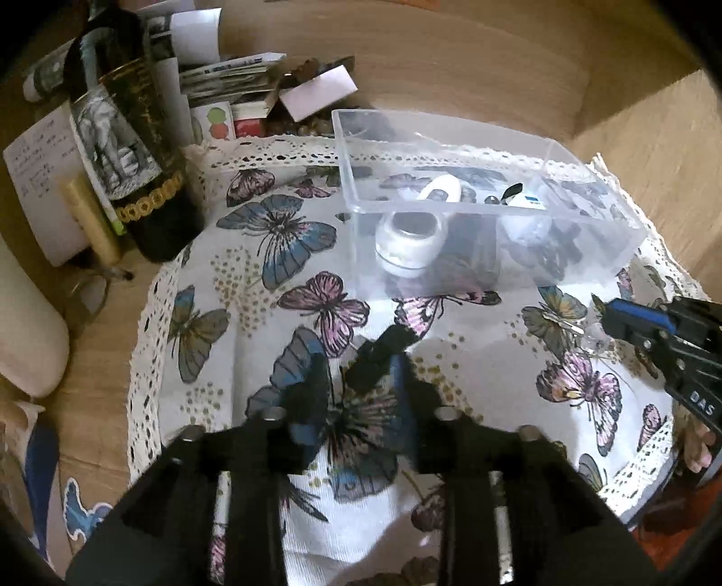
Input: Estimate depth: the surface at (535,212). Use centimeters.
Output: 12.0 centimeters
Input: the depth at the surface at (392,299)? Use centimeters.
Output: 17.3 centimeters
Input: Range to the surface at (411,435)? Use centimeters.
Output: 7.5 centimeters
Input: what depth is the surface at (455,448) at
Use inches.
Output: 2.5 inches
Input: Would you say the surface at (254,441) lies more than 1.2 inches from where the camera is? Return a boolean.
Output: true
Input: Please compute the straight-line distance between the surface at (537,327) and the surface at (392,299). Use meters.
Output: 0.106 meters
